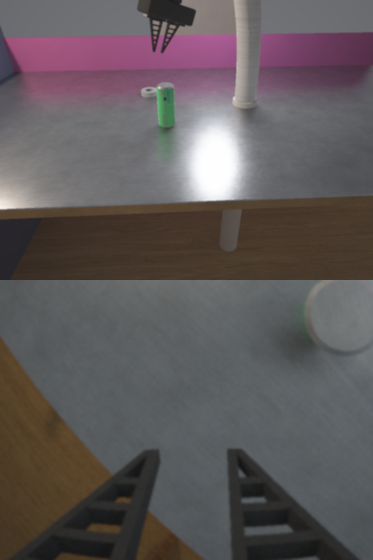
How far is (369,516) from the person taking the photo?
1.076 ft

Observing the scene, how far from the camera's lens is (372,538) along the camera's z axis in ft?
1.098

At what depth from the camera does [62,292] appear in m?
0.394

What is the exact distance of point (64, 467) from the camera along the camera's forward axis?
1.699m

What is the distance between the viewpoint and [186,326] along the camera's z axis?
342 millimetres

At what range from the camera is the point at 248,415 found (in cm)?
34.6

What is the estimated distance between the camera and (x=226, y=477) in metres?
0.381

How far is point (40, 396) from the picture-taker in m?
1.613

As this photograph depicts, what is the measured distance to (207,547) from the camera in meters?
0.428
